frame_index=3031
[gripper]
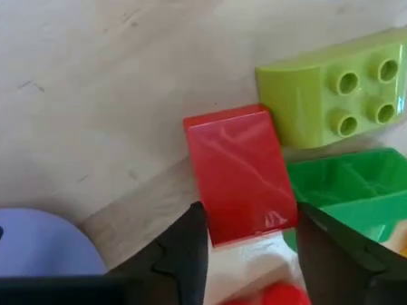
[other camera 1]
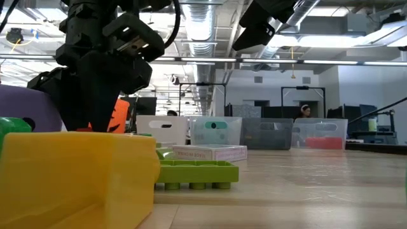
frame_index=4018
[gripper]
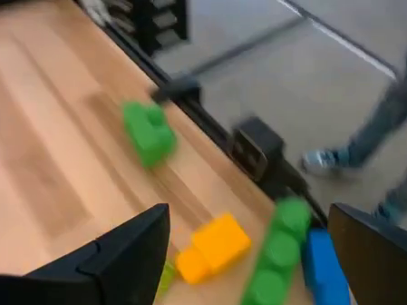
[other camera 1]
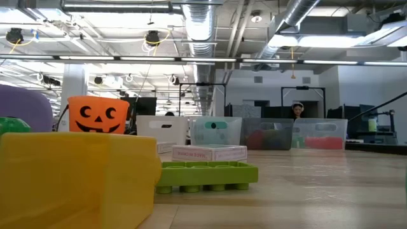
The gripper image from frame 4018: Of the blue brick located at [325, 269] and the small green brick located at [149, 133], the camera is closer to the blue brick.
